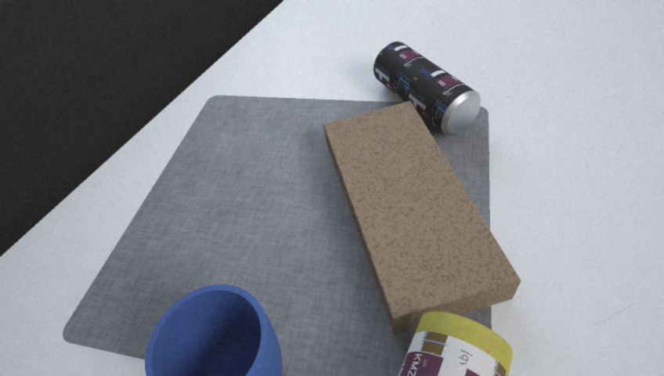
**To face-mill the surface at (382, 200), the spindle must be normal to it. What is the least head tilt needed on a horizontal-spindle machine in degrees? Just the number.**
90

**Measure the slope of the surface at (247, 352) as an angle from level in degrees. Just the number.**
0

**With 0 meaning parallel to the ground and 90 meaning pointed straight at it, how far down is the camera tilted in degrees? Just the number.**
50

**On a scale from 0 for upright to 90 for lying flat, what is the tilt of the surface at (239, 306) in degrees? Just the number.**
3

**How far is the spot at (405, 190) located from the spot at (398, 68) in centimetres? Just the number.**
16.9

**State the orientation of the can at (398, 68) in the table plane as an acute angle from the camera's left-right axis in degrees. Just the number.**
59

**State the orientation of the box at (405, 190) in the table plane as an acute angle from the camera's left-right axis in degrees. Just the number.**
76

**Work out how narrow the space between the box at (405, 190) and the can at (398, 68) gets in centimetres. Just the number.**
0.5

